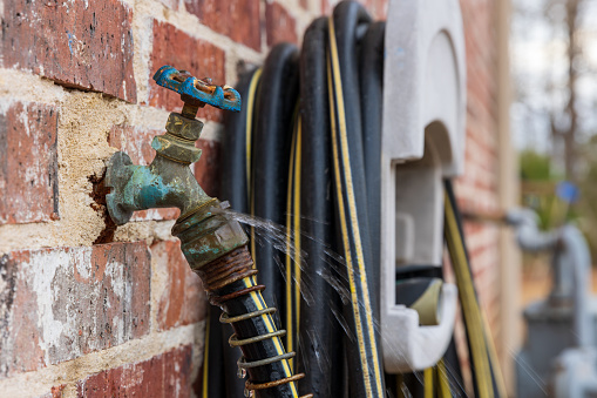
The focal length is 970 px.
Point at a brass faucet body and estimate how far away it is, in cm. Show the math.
Location: (174, 191)
Endpoints: (121, 152), (225, 253)
Apparent size = sqrt((225 - 121)^2 + (253 - 152)^2) = 145 px
True size: about 9.1 cm
Depth = focal length * true size / apparent size = 970 * 9.1 / 145 = 60.9 cm
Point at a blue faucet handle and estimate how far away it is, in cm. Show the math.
Location: (198, 88)
Endpoints: (156, 73), (239, 103)
Apparent size = sqrt((239 - 156)^2 + (103 - 73)^2) = 88 px
True size: about 5.4 cm
Depth = focal length * true size / apparent size = 970 * 5.4 / 88 = 59.5 cm
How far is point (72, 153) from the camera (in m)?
0.59
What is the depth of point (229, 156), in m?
0.72
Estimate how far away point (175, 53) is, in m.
0.68
